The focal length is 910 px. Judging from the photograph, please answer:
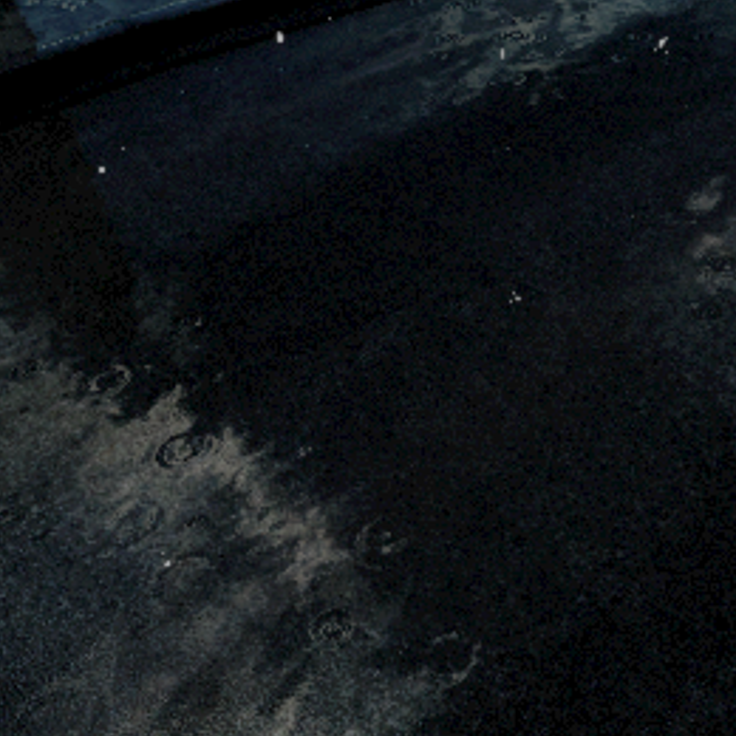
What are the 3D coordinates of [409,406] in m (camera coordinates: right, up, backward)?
(0.23, -0.19, -4.53)

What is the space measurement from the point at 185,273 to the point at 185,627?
2.62 meters

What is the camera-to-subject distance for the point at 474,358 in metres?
4.72

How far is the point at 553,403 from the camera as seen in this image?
434 centimetres

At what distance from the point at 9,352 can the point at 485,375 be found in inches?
104

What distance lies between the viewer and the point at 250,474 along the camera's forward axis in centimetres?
438

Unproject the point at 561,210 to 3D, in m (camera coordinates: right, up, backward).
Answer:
(1.25, 1.01, -5.68)

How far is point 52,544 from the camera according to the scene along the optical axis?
4.30 meters

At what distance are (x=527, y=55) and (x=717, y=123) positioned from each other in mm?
2067

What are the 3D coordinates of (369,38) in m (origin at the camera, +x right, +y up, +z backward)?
(0.08, 3.03, -8.53)

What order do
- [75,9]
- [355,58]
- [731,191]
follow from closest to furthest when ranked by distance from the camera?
[731,191] < [355,58] < [75,9]

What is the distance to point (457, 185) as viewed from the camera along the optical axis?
20.2 ft

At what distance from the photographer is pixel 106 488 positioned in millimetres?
4503

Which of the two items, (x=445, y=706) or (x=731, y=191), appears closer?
(x=445, y=706)

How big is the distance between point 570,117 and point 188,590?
14.8 ft

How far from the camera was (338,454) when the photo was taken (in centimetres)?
436

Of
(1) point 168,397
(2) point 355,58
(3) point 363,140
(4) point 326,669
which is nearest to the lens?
(4) point 326,669

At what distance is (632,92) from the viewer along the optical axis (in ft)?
22.5

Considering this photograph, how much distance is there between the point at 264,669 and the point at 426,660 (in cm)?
60

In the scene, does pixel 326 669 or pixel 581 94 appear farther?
pixel 581 94

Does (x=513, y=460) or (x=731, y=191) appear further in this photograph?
(x=731, y=191)

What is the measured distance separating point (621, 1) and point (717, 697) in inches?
287

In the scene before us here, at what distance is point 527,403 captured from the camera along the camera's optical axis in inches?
172
